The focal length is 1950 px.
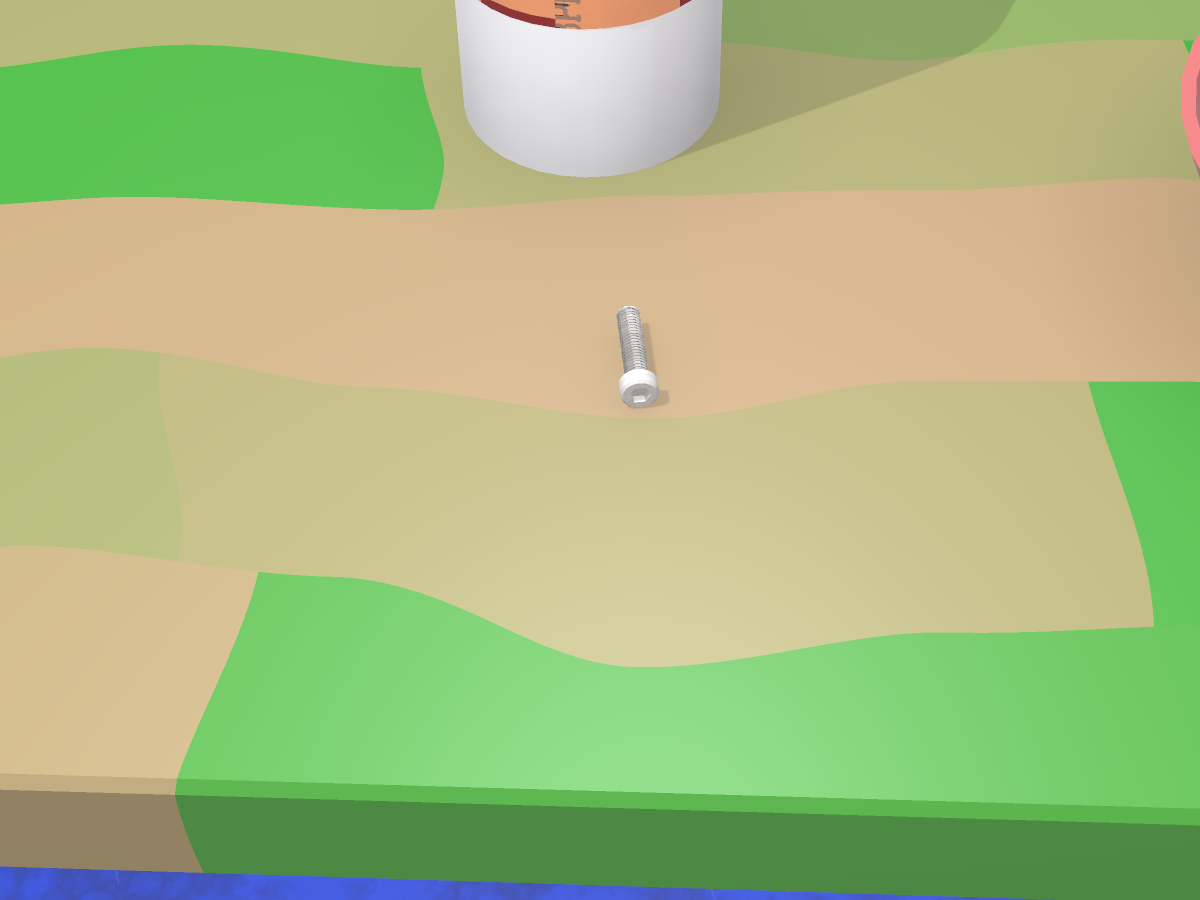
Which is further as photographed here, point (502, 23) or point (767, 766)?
point (502, 23)

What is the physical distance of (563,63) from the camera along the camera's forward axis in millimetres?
416

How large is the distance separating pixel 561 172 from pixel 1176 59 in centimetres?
15.1

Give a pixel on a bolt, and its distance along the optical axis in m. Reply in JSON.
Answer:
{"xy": [635, 363], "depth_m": 0.390}

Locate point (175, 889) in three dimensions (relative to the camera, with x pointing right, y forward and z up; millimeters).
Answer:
(-267, 1227, -276)

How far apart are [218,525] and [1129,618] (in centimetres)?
17.0

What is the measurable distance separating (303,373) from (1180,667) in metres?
0.18

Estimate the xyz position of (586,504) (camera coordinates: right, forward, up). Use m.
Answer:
(-0.003, 0.373, -0.010)

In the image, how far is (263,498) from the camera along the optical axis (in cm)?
37.6

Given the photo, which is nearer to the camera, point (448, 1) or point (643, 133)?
point (643, 133)

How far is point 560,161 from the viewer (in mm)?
436

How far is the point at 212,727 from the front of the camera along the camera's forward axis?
34.0 cm

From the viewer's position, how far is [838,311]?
1.337ft

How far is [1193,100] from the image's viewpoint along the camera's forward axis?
15.78 inches

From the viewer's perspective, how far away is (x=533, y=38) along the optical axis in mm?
413

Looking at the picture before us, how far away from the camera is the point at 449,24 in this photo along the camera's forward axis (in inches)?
18.83

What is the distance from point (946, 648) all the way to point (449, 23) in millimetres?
215

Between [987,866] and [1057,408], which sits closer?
[987,866]
